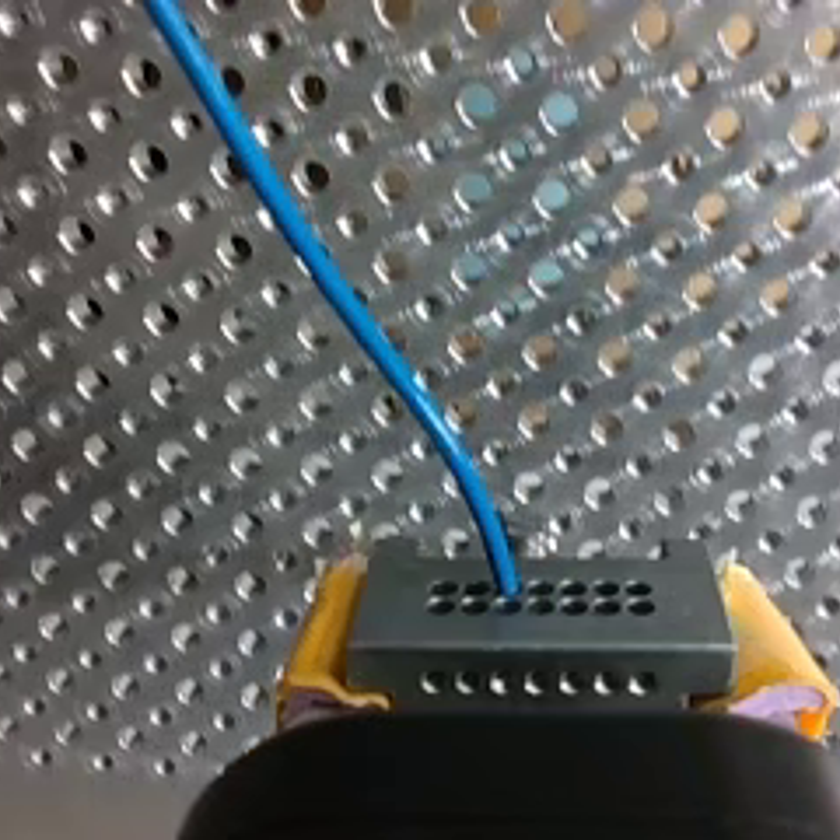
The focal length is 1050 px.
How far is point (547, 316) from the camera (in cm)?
27.6
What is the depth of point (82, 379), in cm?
29.0
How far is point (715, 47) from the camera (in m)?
0.25
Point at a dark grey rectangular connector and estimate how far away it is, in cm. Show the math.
Position in the image: (610, 638)
Edge pixels: (355, 624), (726, 624)
Apparent size = 726 - 355 = 371 px
Actual size ≈ 4.1 cm
Distance from the camera = focal length * actual size / apparent size = 1050 * 4.1 / 371 = 11.6 cm
